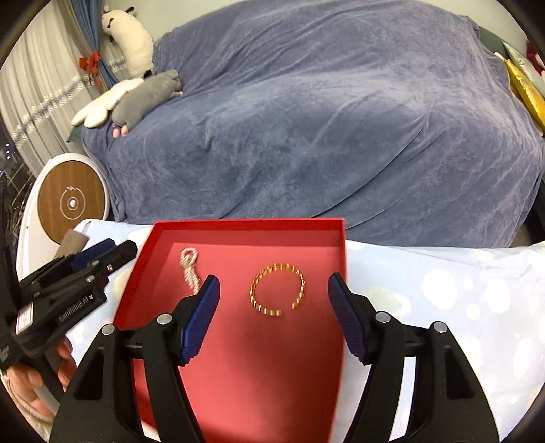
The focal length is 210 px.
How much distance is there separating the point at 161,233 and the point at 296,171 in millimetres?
456

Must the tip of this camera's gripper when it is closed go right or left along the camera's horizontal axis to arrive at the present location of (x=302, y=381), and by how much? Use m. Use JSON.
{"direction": "right", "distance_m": 0.026}

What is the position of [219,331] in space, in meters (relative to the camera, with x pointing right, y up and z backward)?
(-0.056, -0.116, -0.195)

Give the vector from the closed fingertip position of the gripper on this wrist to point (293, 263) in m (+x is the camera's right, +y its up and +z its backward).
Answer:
(0.022, -0.010, -0.098)

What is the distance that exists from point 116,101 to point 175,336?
47.70 inches

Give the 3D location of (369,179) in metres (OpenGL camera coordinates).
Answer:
(0.283, 0.121, -0.560)

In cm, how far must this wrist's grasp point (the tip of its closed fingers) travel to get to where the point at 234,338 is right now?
10.9

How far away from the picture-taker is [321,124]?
0.52 meters

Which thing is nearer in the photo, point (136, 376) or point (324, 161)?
point (136, 376)

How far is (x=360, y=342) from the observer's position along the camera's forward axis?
0.07 meters

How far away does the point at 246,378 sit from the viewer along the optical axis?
0.16 m

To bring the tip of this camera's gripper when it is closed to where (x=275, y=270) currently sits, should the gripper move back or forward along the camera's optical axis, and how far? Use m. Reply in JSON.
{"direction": "forward", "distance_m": 0.097}

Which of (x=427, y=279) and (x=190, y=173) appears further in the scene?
(x=190, y=173)

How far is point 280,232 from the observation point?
223mm

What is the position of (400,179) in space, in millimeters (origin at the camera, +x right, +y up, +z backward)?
(377, 125, -528)

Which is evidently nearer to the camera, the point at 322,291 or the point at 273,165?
the point at 322,291

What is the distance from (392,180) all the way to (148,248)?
61.9cm

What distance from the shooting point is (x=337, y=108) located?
493 millimetres

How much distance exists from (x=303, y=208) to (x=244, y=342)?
1.756 feet

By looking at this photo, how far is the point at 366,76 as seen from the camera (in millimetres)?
559

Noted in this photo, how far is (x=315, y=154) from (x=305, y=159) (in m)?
0.04

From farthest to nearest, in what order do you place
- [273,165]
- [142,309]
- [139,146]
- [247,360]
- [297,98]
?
[139,146]
[273,165]
[297,98]
[142,309]
[247,360]

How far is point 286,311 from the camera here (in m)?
0.20

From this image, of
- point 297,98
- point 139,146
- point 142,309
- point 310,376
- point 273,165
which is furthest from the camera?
point 139,146

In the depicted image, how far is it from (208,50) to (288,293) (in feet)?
4.18

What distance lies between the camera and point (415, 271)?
0.613ft

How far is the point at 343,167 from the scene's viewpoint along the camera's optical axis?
0.57 meters
